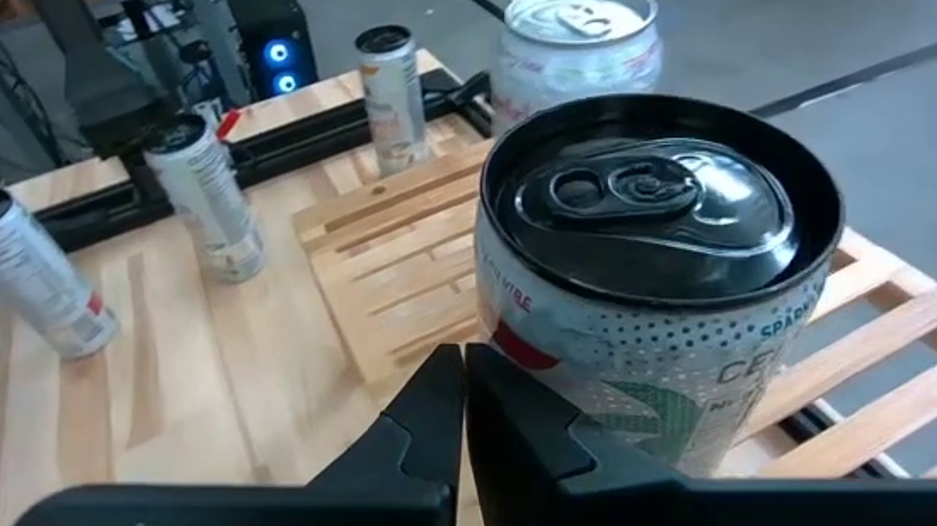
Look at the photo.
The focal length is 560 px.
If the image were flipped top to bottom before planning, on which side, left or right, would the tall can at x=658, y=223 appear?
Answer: right
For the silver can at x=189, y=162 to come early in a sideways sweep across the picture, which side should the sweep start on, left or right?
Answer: left
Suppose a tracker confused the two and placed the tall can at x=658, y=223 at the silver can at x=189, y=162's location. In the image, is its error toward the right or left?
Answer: left
